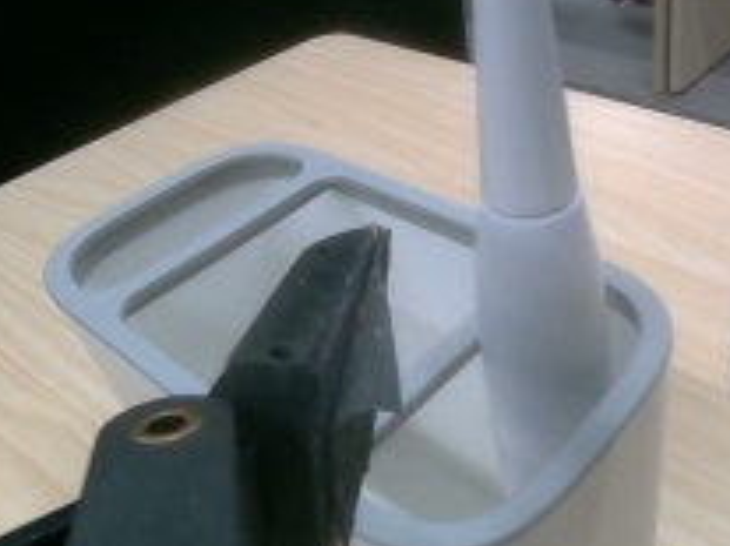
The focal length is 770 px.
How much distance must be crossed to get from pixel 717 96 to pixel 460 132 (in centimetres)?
137.7

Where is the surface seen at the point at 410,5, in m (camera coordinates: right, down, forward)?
(0.075, -0.426, 1.203)

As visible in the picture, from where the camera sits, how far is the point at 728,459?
24.3 centimetres

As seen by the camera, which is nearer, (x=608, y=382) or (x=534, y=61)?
(x=534, y=61)

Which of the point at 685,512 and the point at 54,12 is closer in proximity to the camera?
the point at 685,512

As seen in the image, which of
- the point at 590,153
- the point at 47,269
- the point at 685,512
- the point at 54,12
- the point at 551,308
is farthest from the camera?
the point at 54,12

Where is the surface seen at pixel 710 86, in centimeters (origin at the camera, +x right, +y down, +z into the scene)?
(78.4, -42.5, 162.2)

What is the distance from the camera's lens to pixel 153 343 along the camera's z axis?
191 millimetres

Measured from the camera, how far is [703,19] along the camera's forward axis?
156.0 centimetres

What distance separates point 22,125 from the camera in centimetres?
84.9

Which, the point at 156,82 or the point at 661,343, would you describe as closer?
the point at 661,343

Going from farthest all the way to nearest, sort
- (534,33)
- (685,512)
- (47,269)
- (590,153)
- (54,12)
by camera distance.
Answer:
(54,12)
(590,153)
(685,512)
(47,269)
(534,33)

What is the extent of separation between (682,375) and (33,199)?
0.38m

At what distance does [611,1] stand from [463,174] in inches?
73.19

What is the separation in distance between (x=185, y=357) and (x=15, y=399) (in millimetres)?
181

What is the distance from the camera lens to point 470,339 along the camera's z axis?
0.15 m

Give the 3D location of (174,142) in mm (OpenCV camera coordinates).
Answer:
(-117, -83, 508)

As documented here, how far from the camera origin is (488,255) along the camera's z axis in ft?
0.41

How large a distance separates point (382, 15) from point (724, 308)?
38.12 inches

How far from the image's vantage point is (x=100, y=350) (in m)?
0.19

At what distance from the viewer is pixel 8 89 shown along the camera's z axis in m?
0.83

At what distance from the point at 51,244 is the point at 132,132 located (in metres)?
0.12

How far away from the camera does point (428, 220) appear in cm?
19.9
